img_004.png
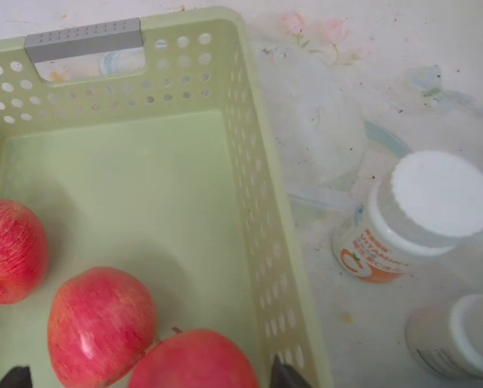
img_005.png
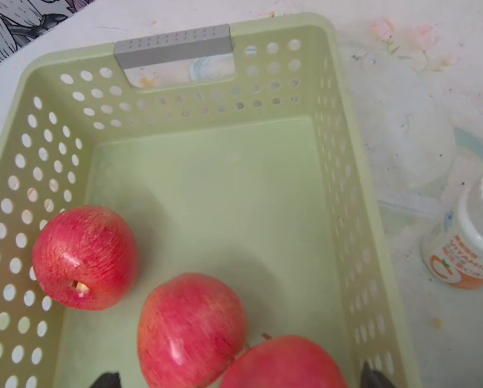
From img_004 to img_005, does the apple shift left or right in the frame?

right

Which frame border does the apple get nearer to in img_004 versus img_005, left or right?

left

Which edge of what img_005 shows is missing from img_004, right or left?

left

